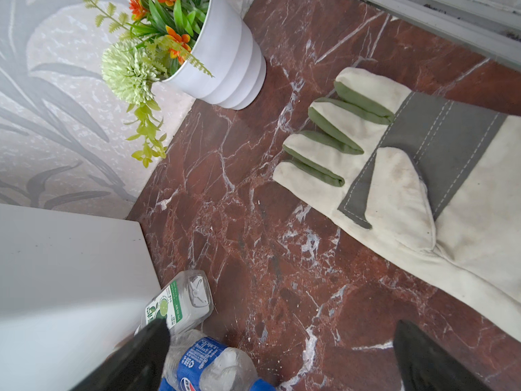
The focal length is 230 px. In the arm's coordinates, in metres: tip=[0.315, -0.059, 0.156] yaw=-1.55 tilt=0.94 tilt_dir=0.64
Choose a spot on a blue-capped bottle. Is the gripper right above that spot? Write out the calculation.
Blue-capped bottle: pixel (207, 367)
Where the gripper would land: (377, 292)
Gap right in the image ≈ -0.174 m
Gap up in the image ≈ -0.080 m
Image right, in the arm's axes = (cos(yaw), sin(yaw)) = (cos(-1.55), sin(-1.55)) = (0.021, -1.000)
Image up, in the arm's axes = (-sin(yaw), cos(yaw)) = (1.000, 0.021)
Move = gap right × image right + gap up × image up = -0.174 × (0.021, -1.000) + (-0.080) × (1.000, 0.021) = (-0.084, 0.172) m
New position = tip + move = (0.315, -0.059) + (-0.084, 0.172) = (0.231, 0.113) m
Length of the move = √((-0.084)² + 0.172²) = 0.191 m
Lined up (within 0.02 m)? 0.191 ≥ 0.02, so no
